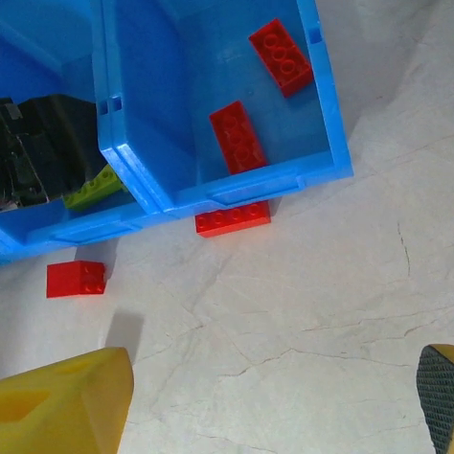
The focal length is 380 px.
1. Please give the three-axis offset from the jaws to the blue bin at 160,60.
10.1 cm to the left, 5.7 cm up and 29.9 cm forward
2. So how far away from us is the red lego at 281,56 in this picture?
33.8 cm
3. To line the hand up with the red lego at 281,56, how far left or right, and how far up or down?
0.7 cm to the right and 6.0 cm up
